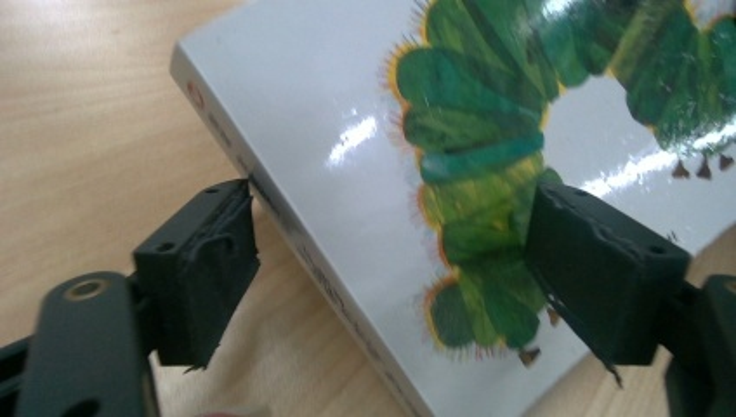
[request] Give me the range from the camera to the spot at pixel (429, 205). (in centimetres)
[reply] 8.8
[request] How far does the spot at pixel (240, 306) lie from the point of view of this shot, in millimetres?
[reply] 125
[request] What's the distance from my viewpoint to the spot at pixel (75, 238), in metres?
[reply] 0.125
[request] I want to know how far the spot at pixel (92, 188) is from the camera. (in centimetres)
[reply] 13.7
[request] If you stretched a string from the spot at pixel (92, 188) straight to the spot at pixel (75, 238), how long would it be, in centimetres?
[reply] 2.1
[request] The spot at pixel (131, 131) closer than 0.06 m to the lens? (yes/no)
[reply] No.
